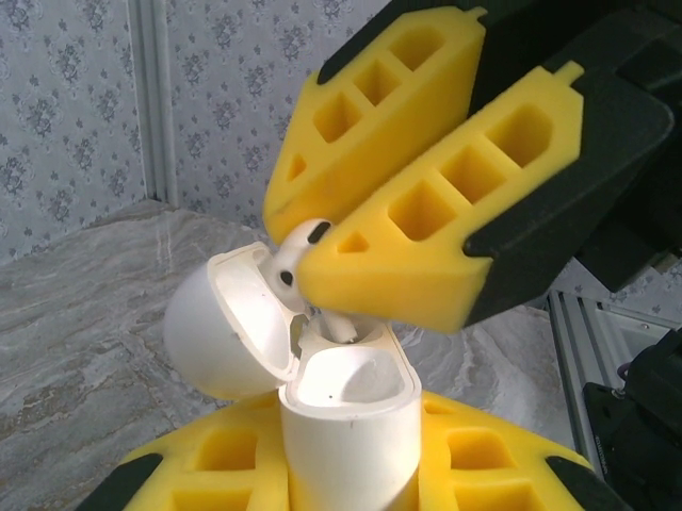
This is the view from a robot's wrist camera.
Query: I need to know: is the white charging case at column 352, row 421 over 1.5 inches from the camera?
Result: Yes
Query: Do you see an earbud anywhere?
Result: Yes
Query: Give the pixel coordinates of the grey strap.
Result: Not found
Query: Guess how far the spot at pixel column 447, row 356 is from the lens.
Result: 19.9 inches
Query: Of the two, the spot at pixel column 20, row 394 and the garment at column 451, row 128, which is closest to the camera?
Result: Not in this picture
